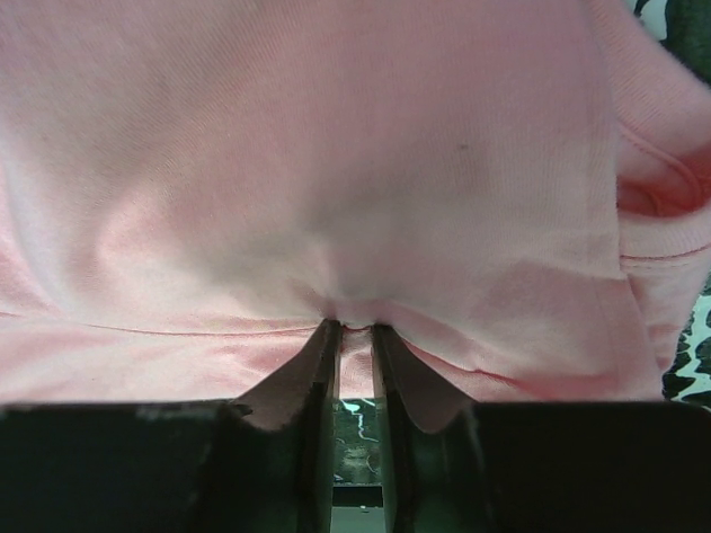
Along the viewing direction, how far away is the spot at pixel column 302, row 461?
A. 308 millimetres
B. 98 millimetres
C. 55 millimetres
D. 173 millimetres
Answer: C
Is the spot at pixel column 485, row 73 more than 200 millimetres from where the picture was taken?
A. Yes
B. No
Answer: B
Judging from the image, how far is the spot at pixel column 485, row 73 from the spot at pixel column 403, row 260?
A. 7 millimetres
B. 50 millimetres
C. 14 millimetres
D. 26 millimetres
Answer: B
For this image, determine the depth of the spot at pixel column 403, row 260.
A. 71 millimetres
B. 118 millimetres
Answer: B
